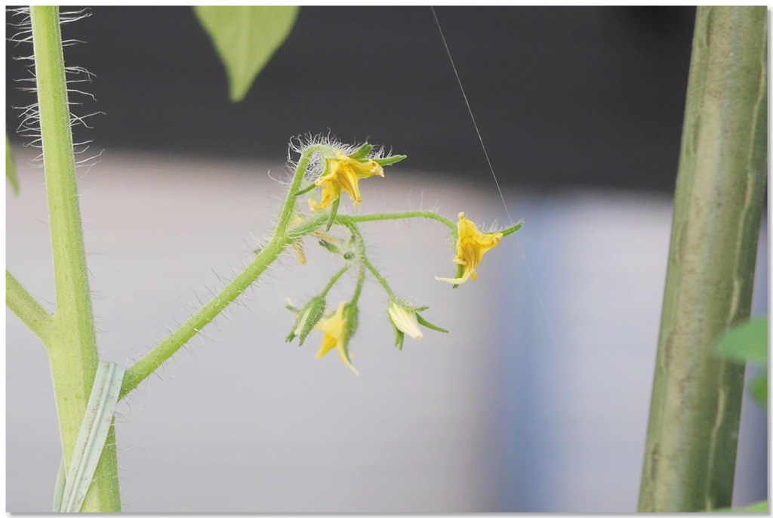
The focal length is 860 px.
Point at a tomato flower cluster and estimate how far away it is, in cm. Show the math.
Position in the image: (324, 209)
Opposite edges: (321, 137), (400, 349)
Size in pixels = sqrt((400 - 321)^2 + (349 - 137)^2) = 226 px
Actual size: about 4.7 cm
Depth = focal length * actual size / size in pixels = 860 * 4.7 / 226 = 17.9 cm
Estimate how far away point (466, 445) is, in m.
0.284
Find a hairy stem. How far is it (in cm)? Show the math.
Position in the image: (69, 260)
Opposite edges: (41, 5), (92, 508)
Size in pixels = sqrt((92 - 41)^2 + (508 - 5)^2) = 506 px
Actual size: about 10.1 cm
Depth = focal length * actual size / size in pixels = 860 * 10.1 / 506 = 17.2 cm
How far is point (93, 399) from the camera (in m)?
0.171
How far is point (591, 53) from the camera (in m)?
0.258
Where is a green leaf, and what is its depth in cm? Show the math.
Position in the image: (246, 38)
Opposite edges: (229, 94), (265, 5)
Size in pixels = sqrt((265 - 229)^2 + (94 - 5)^2) = 96 px
Actual size: about 2.3 cm
Depth = focal length * actual size / size in pixels = 860 * 2.3 / 96 = 20.6 cm
